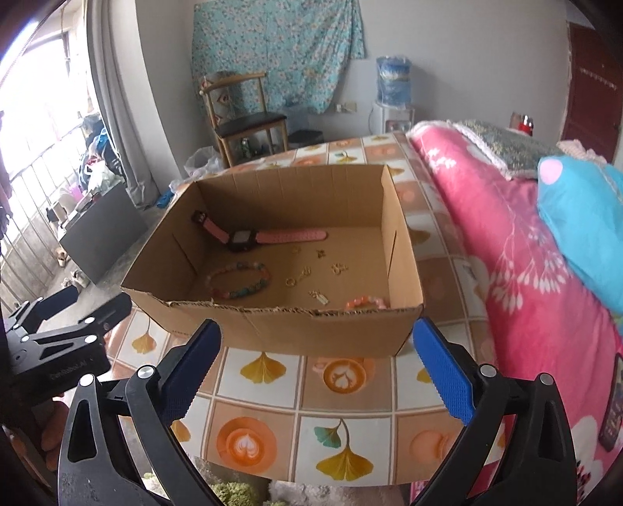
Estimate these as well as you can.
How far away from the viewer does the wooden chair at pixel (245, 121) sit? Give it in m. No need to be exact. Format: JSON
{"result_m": 1.27}
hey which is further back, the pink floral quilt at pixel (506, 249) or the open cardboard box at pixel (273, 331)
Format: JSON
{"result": "pink floral quilt"}
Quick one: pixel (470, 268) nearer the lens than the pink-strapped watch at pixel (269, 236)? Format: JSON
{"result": true}
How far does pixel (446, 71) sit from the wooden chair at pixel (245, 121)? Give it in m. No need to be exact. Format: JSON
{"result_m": 1.61}
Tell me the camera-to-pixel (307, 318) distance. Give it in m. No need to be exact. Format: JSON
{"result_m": 0.17}
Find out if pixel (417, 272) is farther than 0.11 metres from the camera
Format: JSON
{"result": true}
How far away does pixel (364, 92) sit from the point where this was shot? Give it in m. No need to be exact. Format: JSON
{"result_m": 1.53}
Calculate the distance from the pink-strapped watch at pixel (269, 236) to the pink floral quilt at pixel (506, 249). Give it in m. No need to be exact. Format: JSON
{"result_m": 0.38}
